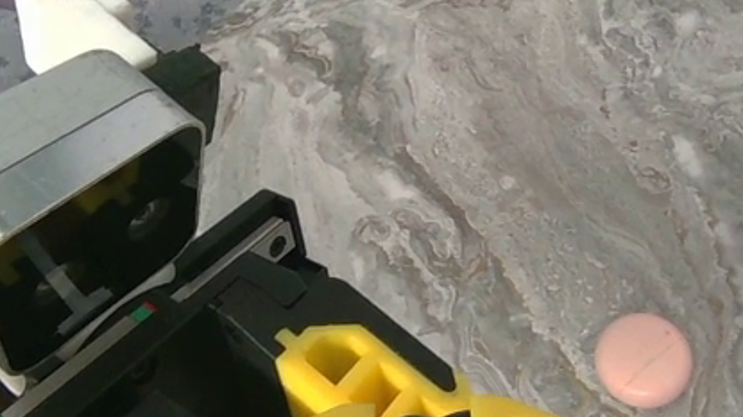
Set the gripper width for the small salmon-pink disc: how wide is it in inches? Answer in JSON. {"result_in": 1.9}
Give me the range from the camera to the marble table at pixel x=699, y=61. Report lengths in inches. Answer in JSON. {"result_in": 18.5}
